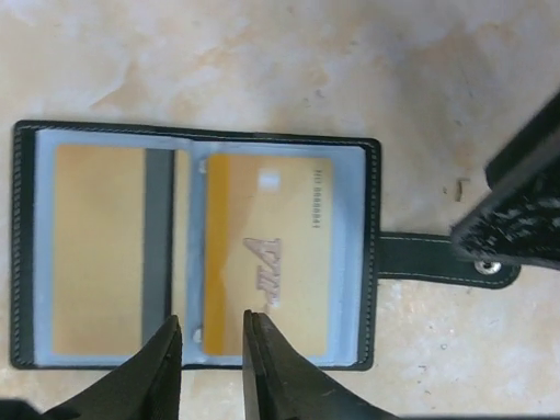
If the gripper wants to steer clear of the gold card at (270, 192), which way should it move laterally?
a. right
b. left
b

Measured directly from the gripper's fingertips, is the card holder at (202, 225) more than 3 centimetres away?
a. Yes
b. No
a

